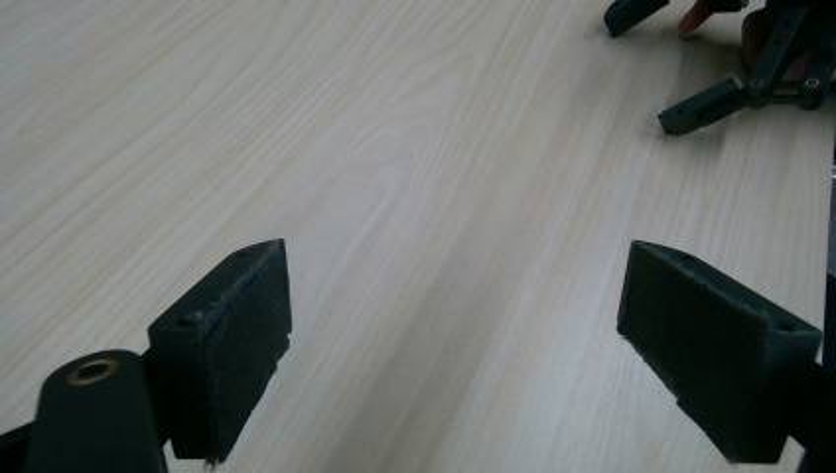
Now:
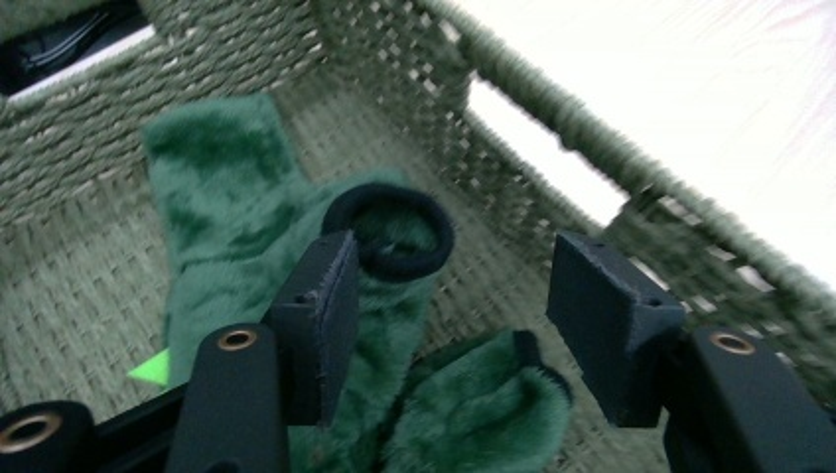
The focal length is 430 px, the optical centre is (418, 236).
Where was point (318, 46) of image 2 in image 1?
out of view
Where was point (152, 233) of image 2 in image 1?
out of view
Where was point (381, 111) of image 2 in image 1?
out of view
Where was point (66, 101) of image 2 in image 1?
out of view
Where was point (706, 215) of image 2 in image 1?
out of view
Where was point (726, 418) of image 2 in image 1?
on the gripper
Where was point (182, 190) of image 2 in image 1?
out of view
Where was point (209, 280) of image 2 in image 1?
out of view
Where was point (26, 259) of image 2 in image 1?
out of view
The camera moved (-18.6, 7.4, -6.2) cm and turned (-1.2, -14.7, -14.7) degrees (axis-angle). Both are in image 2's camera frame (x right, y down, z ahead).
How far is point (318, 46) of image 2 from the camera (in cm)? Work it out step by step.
In image 1: out of view, so can't triangulate
Estimated depth ≈ 29.7 cm
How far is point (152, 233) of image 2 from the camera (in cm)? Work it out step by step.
In image 1: out of view, so can't triangulate
Estimated depth ≈ 25.7 cm
